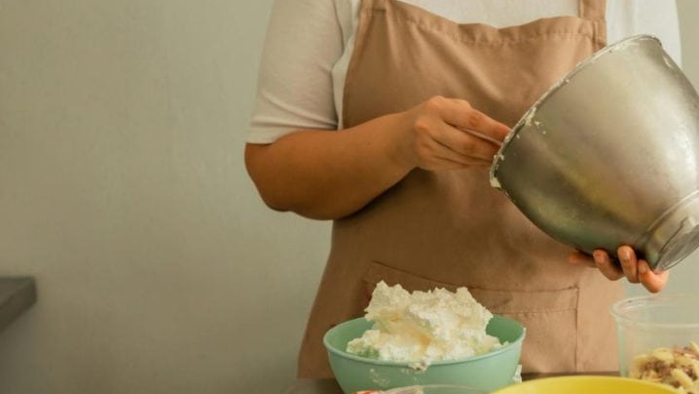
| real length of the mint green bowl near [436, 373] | 0.15 meters |
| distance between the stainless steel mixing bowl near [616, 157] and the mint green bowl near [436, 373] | 0.23 meters |
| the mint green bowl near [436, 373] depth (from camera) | 1.37 meters |
